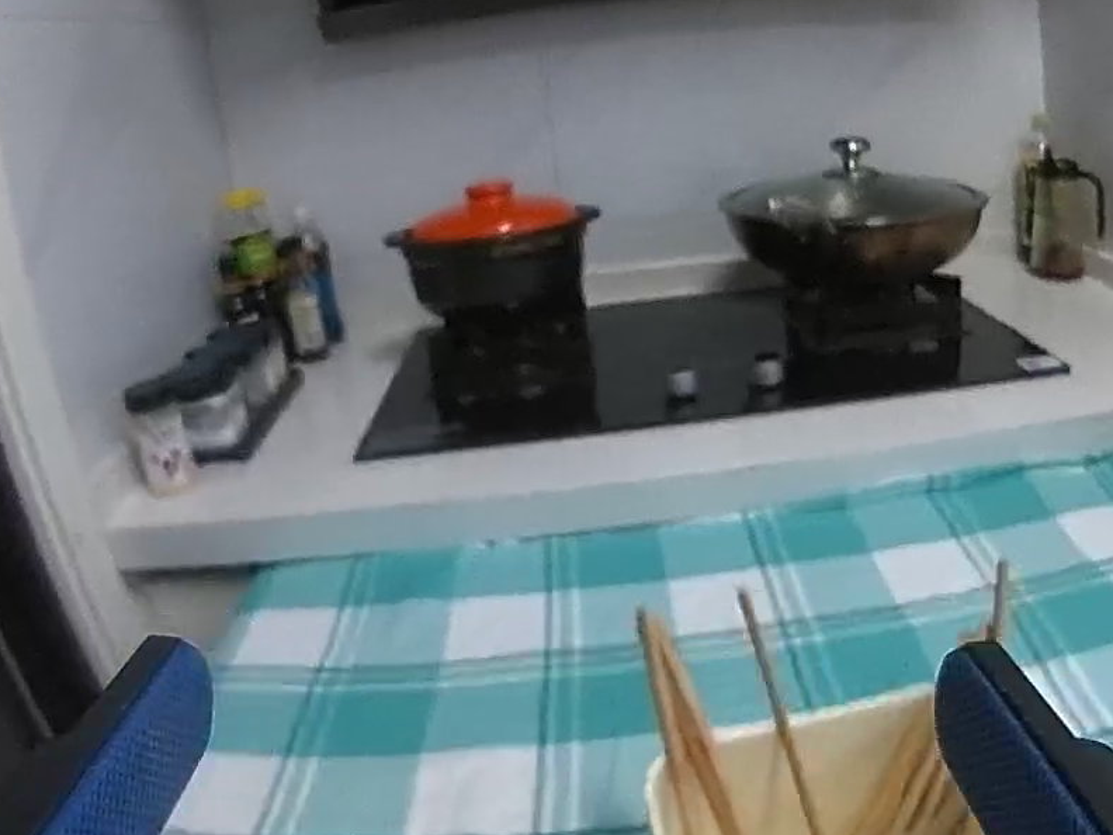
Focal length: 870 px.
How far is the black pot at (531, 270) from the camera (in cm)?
95.6
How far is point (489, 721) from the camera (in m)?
0.549
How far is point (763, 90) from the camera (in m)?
1.162
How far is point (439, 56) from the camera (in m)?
1.143
